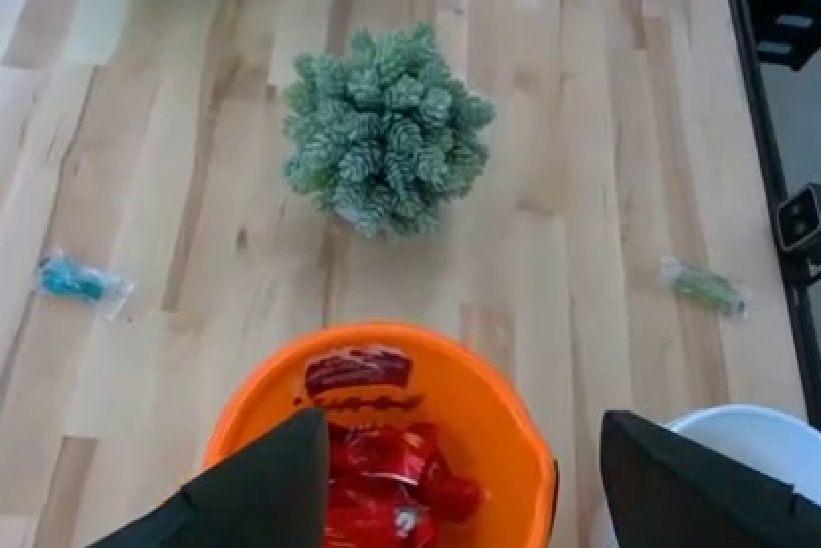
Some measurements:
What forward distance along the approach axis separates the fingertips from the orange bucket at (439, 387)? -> 24 centimetres
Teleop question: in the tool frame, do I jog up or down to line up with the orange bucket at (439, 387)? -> down
